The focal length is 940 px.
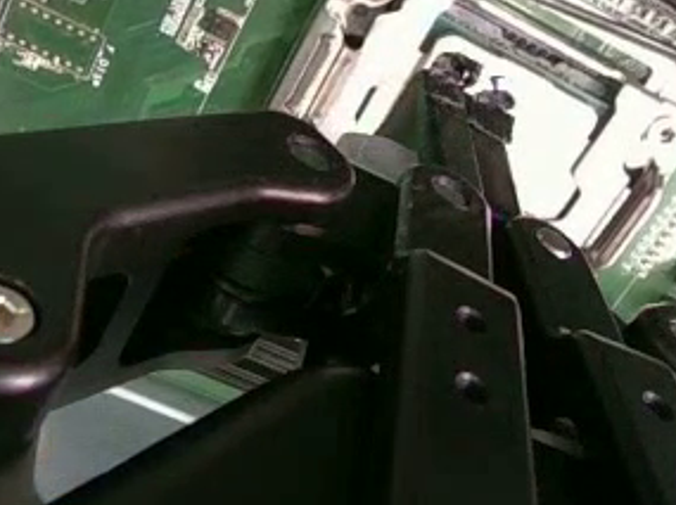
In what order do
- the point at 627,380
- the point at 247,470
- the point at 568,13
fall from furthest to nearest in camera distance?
1. the point at 568,13
2. the point at 627,380
3. the point at 247,470

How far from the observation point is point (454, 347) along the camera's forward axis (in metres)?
0.089

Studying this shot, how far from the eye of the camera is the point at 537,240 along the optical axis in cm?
12.5

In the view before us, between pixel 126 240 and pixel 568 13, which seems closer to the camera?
pixel 126 240

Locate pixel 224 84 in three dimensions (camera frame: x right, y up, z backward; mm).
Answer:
(-24, 36, -197)

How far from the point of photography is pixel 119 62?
0.640ft

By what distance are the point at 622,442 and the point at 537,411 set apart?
17mm

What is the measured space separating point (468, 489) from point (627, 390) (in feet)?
0.095

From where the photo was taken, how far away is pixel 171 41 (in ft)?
0.632

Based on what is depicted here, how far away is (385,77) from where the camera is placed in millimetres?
188

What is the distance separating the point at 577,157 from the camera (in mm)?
196

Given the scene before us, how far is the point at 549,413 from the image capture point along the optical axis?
0.337ft

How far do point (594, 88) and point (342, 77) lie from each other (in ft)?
0.173

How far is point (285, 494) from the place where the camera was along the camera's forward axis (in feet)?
0.248

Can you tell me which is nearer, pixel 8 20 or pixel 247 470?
pixel 247 470

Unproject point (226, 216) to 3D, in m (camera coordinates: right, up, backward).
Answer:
(-0.012, 0.004, -0.101)

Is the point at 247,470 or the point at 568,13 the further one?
the point at 568,13

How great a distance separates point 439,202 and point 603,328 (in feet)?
0.083

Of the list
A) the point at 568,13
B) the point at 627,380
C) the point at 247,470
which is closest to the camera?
the point at 247,470

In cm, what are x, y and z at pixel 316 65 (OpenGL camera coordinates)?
(-0.4, 3.8, -18.7)

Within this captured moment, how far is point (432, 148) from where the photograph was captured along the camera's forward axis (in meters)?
0.143

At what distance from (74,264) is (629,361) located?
0.190 ft
